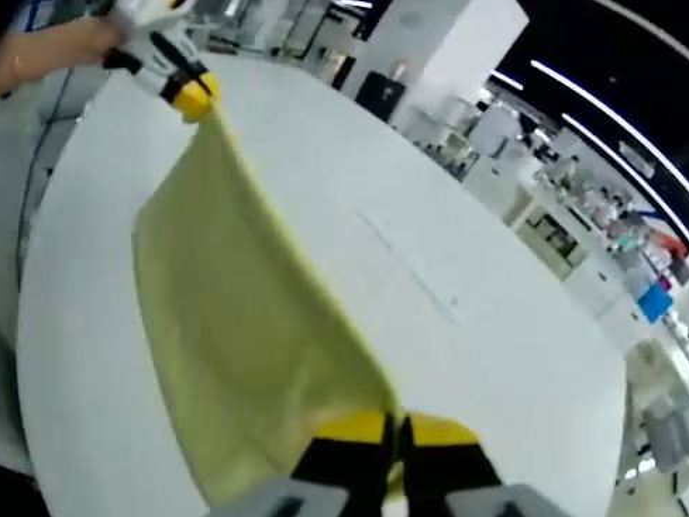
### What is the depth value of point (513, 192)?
About 191.5 centimeters.

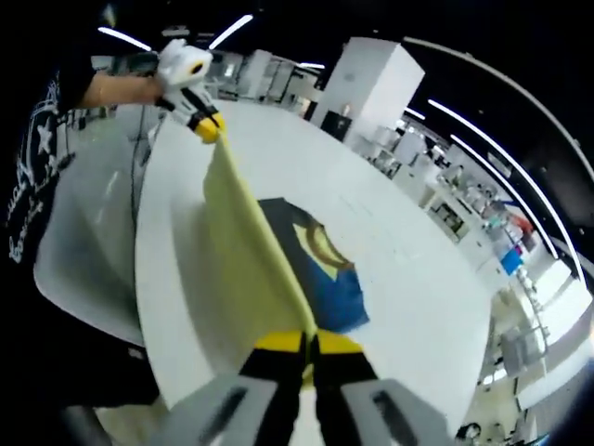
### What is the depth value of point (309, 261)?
About 36.5 centimeters.

